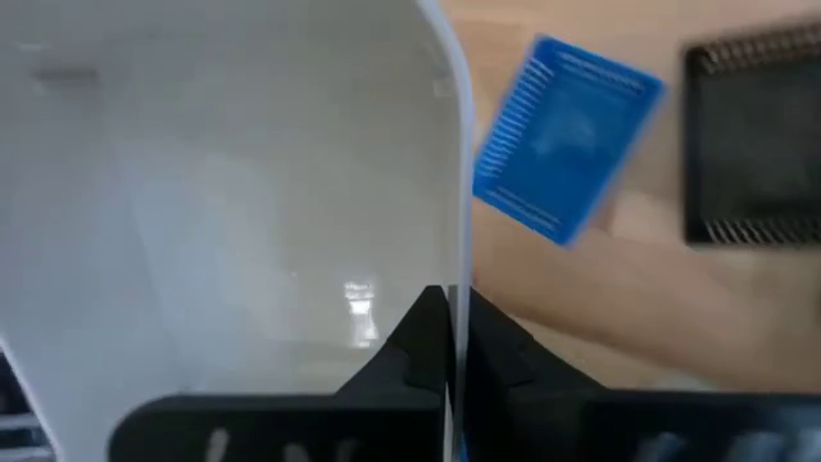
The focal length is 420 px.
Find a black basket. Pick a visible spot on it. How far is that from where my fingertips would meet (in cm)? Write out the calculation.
Where the fingertips would meet: at (451, 302), depth ≈ 10.9 cm
Black basket: at (757, 141), depth ≈ 33.7 cm
Forward = object depth − fingertip depth = 33.7 − 10.9 = 22.8 cm
Right of the fingertips ≈ 27.5 cm
Down from the fingertips ≈ -9.3 cm
Straight-line distance = √(forward² + right² + down²) = √(22.8² + 27.5² + (-9.3)²) = 36.9 cm
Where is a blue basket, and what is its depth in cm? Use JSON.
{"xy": [563, 135], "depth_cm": 40.4}
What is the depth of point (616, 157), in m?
0.373
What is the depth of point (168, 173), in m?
0.168
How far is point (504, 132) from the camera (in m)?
0.399
